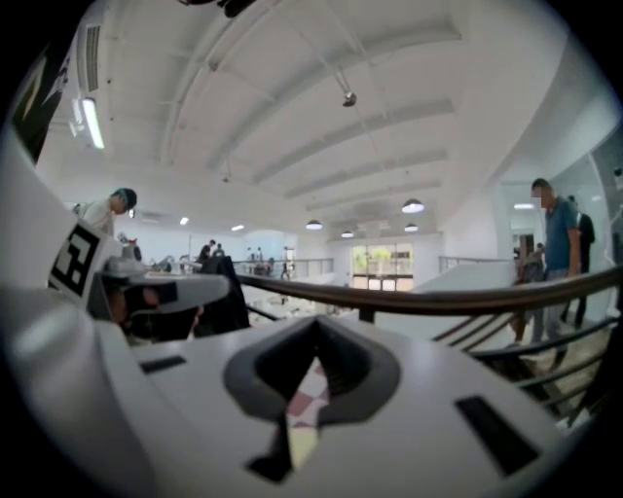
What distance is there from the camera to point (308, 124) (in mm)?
2430

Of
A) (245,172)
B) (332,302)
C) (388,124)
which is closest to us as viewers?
(332,302)

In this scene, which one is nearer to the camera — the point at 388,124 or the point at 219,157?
the point at 388,124

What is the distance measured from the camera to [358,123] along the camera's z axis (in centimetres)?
235.3

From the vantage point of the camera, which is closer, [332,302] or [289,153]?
[332,302]

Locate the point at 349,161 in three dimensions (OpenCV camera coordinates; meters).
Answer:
(0.933, -2.214, 3.493)

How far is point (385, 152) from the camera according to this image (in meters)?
2.949

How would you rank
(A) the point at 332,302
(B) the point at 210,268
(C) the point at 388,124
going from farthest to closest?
(C) the point at 388,124
(B) the point at 210,268
(A) the point at 332,302

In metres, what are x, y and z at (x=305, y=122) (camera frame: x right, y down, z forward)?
(-0.181, -2.417, 2.351)

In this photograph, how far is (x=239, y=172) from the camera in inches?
149.41

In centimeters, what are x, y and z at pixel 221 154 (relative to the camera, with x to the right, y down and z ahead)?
(-225.3, -223.1, 286.2)

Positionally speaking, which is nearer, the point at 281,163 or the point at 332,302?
the point at 332,302

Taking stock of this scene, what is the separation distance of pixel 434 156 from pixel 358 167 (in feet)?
6.572

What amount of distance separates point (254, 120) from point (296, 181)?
241.3cm

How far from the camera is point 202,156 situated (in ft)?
8.951

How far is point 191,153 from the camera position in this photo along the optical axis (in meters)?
2.497

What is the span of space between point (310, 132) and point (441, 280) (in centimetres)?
345.9

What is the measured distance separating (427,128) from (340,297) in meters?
3.630

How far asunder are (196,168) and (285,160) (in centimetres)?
250.1

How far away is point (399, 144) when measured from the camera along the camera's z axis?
261.7 cm

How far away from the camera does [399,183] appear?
3.938 metres

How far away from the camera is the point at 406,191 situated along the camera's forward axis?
3979 mm

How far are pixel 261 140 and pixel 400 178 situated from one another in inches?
150.49
